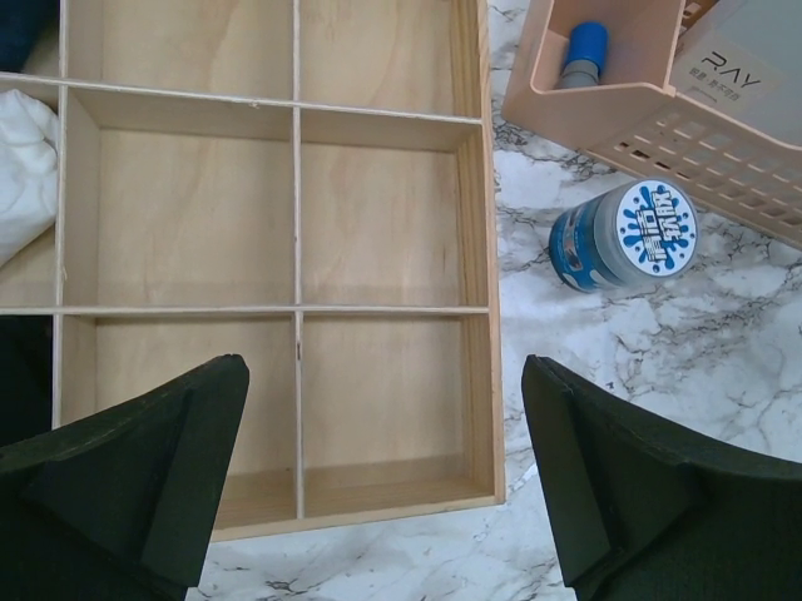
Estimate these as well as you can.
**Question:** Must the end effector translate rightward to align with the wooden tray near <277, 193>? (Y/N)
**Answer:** N.

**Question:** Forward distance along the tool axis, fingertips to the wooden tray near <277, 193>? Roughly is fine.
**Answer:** 16 cm.

